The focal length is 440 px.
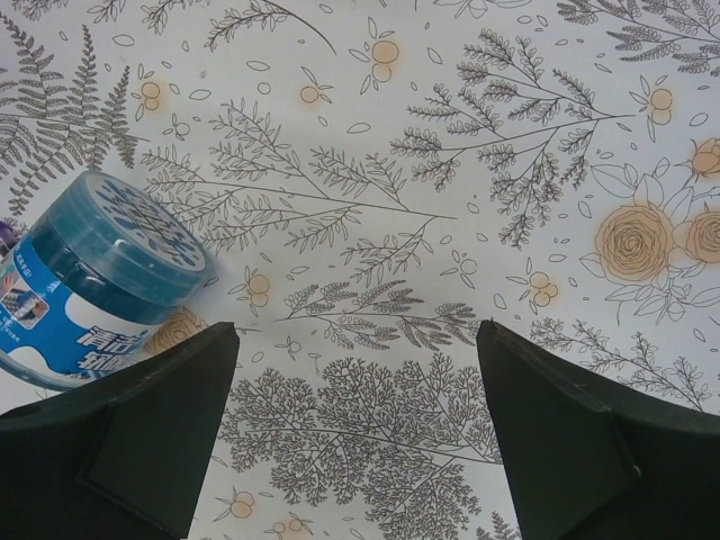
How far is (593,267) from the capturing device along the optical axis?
22.3 cm

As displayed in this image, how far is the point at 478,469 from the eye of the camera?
0.761 feet

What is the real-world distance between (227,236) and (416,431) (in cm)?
14.0

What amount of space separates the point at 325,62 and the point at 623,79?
0.147 metres

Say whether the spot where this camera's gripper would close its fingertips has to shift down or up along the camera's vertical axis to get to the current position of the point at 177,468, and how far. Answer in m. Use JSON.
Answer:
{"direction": "down", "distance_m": 0.026}

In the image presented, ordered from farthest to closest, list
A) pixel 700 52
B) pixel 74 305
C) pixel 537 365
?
1. pixel 700 52
2. pixel 74 305
3. pixel 537 365

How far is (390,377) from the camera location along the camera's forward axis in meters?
0.228

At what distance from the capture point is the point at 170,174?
220mm

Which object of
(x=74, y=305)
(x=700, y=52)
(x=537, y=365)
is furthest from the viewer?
(x=700, y=52)

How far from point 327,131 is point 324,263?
6.6 cm

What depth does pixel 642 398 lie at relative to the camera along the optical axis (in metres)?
0.083

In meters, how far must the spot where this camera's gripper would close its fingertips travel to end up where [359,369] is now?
0.084

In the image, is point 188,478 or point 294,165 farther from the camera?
point 294,165

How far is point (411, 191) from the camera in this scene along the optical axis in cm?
22.0

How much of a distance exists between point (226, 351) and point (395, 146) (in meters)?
0.133

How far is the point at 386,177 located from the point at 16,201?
0.614ft

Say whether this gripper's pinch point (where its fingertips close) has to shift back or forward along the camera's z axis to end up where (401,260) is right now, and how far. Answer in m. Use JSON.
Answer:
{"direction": "forward", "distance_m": 0.074}

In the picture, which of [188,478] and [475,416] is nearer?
[188,478]

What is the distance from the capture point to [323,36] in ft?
0.703

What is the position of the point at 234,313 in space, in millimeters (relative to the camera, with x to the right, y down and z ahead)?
(-64, 20, 225)

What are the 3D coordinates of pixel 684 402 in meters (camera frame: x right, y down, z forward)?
(0.170, 0.067, 0.229)

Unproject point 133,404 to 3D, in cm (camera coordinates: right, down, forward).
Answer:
(-4.3, 2.4, 8.2)

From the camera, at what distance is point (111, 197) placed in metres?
0.178

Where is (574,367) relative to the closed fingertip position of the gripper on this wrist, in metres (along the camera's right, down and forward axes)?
(0.051, 0.002, -0.048)

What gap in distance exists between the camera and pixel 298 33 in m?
0.214

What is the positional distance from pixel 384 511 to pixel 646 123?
0.788 ft
